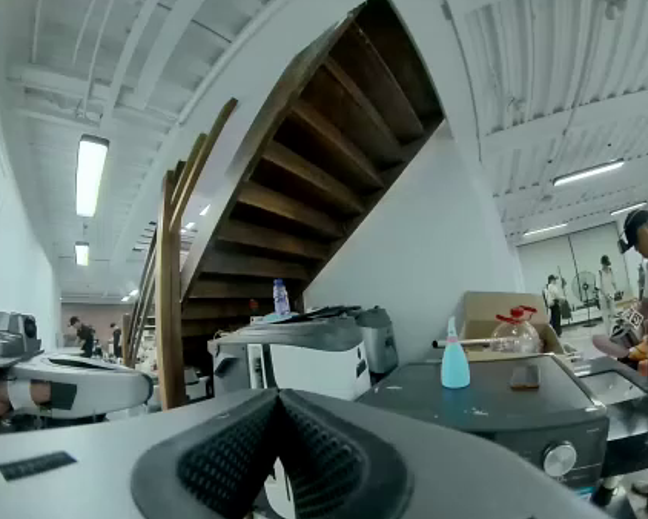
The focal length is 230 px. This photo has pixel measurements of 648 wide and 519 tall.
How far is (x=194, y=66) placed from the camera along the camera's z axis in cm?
109.7

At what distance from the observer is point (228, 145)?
1483 millimetres

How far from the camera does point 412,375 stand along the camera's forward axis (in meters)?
0.77

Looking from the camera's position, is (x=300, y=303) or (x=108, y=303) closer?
(x=300, y=303)

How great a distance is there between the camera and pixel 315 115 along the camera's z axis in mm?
1230

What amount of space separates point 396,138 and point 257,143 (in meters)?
1.28

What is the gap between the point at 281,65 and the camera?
1.03m

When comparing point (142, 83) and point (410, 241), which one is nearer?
point (142, 83)

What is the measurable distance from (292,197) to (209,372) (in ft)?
5.40

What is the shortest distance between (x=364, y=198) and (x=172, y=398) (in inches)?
87.52

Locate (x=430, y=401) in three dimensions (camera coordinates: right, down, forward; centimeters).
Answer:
(28.9, 36.1, 52.8)

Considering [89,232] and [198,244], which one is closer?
[198,244]

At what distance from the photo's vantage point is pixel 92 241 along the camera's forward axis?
8.473 feet

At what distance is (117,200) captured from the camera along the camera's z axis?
1994 millimetres

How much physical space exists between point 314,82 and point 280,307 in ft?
3.91

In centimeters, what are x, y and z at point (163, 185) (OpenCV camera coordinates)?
(-128.7, -63.7, 157.8)

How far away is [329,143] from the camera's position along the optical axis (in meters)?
1.37

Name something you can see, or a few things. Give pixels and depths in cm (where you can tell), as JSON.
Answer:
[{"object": "wooden staircase", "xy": [254, 191], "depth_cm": 133.1}, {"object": "machine", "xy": [533, 413]}]
